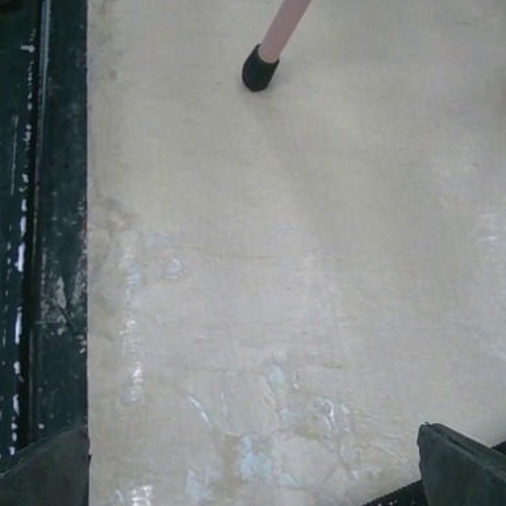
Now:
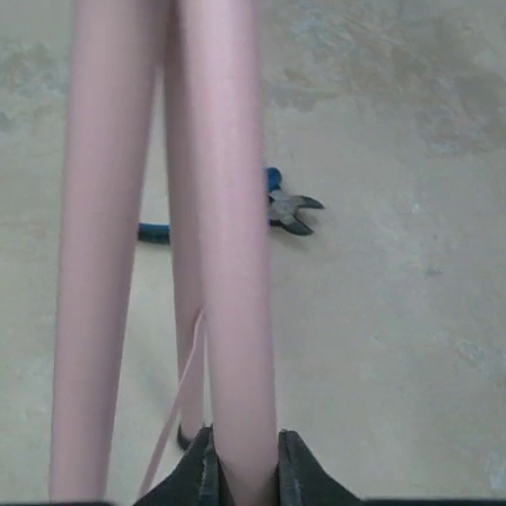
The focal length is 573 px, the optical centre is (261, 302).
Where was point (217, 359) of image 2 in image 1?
moved
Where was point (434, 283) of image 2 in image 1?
out of view
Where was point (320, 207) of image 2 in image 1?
out of view
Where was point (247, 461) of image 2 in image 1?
moved
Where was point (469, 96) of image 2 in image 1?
out of view
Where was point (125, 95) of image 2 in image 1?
out of view
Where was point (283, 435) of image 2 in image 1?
on the gripper
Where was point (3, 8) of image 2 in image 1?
out of view
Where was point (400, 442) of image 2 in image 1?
out of view
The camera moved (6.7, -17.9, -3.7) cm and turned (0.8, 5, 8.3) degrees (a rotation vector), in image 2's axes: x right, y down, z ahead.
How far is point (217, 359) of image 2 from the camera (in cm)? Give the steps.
Same point in image 1: it moved, so can't triangulate
Depth by eye ≈ 10.6 cm
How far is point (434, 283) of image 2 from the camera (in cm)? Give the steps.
Same point in image 1: out of view, so can't triangulate
Depth by eye ≈ 40.3 cm
